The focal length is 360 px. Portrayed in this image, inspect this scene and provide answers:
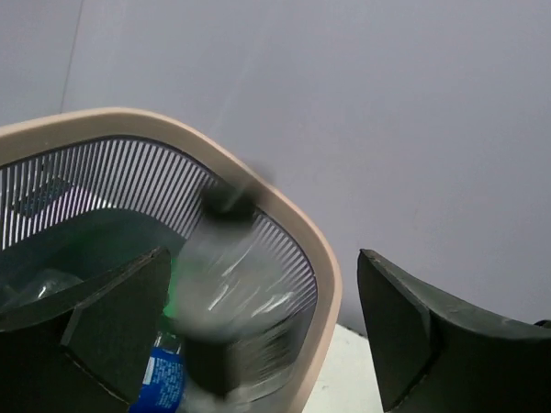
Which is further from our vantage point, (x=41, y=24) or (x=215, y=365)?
(x=41, y=24)

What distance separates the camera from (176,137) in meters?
0.347

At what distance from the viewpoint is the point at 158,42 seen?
0.542 meters

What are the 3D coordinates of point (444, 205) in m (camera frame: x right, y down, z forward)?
(0.266, -0.002, 0.567)

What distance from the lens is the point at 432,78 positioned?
479mm

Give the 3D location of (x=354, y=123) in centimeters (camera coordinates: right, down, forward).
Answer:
(11.9, -12.6, 54.9)

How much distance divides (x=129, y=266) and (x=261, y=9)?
0.479 m

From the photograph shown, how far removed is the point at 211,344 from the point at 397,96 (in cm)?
40.2

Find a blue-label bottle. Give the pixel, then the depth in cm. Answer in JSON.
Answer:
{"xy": [161, 386], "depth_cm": 29.7}

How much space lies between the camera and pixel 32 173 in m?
0.259

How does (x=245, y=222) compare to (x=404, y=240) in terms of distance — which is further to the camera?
(x=404, y=240)

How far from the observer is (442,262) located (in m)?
0.625

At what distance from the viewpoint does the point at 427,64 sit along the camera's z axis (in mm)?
472

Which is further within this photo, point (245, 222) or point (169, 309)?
point (169, 309)

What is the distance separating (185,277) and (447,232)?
431 mm

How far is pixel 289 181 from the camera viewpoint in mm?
622

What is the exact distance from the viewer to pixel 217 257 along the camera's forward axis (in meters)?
0.393

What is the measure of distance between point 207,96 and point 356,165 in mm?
262
